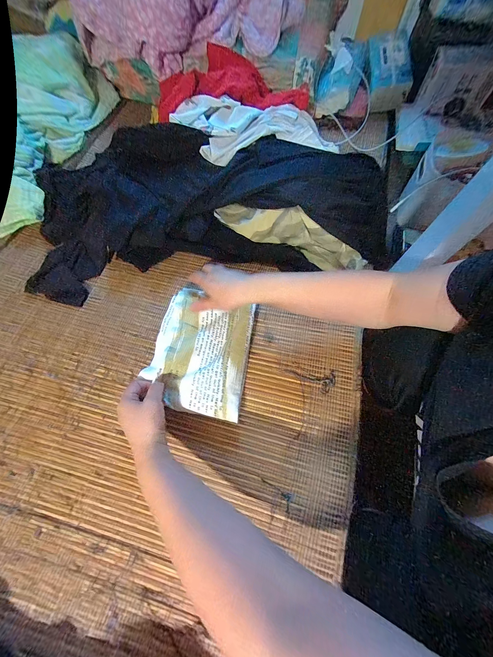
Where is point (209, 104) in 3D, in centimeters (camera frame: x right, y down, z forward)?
(-7.6, -46.7, 47.4)

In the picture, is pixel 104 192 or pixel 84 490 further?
pixel 104 192

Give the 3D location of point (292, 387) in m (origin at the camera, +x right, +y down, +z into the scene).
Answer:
(0.076, 0.098, 0.380)

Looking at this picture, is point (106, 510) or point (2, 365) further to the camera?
point (2, 365)

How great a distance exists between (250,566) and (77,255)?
594 millimetres

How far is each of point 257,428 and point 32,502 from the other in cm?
34.5

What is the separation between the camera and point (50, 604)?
0.288 meters

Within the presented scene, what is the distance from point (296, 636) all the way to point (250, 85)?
0.823 metres

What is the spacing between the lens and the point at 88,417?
375 mm

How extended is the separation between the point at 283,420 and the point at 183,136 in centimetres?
57.2

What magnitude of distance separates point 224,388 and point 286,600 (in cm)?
22.0

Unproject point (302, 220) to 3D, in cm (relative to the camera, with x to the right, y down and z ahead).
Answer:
(9.9, -19.2, 40.4)

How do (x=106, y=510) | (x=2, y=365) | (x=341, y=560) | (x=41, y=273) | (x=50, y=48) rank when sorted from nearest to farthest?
(x=341, y=560) → (x=106, y=510) → (x=2, y=365) → (x=41, y=273) → (x=50, y=48)

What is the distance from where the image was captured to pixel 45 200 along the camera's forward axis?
498 mm

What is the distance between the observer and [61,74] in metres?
0.582

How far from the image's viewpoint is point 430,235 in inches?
11.74

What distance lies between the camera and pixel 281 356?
0.400 m

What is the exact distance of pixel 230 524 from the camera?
0.239 meters

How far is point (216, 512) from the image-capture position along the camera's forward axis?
24.7cm

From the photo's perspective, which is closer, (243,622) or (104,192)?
(243,622)

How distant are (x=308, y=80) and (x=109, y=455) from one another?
0.903m

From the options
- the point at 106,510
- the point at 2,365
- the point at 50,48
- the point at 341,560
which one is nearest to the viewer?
the point at 341,560

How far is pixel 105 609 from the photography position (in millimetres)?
287
